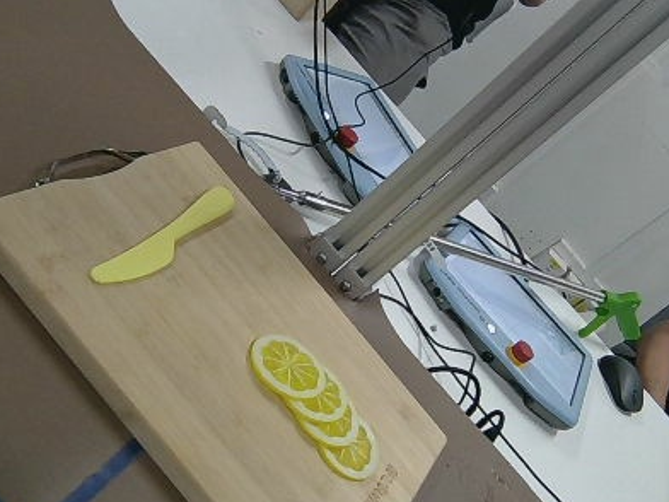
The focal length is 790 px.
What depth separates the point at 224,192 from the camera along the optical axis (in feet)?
2.092

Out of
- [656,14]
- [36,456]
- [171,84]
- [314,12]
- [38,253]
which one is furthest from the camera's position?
[314,12]

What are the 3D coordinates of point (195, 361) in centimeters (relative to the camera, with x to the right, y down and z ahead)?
(-9.1, 7.2, 51.6)

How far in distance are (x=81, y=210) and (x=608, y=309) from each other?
0.945m

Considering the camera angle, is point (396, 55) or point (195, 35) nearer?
point (195, 35)

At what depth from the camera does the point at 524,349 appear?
102.1cm

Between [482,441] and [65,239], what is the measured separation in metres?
0.414

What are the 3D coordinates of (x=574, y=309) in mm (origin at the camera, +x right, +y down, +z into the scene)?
(413, 101, 1346)

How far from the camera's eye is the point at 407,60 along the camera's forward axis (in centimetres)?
152.8

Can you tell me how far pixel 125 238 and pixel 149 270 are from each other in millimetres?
29

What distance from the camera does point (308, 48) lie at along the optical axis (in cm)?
128.3

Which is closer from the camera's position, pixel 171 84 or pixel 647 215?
pixel 171 84

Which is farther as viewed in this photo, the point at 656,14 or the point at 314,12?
the point at 314,12

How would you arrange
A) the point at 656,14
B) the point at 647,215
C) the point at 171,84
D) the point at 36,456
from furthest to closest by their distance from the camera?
the point at 647,215, the point at 171,84, the point at 656,14, the point at 36,456

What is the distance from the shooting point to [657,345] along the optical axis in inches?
64.47

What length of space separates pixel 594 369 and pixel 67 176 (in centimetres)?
96.9

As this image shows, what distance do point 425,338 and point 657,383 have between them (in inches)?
32.74

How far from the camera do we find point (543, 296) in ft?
4.184

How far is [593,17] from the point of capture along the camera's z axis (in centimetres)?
55.6

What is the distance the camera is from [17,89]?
1.932 ft

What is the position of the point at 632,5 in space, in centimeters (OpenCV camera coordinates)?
(20.6, -16.9, 54.3)

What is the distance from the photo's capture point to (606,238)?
2.540 meters

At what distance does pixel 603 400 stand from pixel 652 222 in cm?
141.7
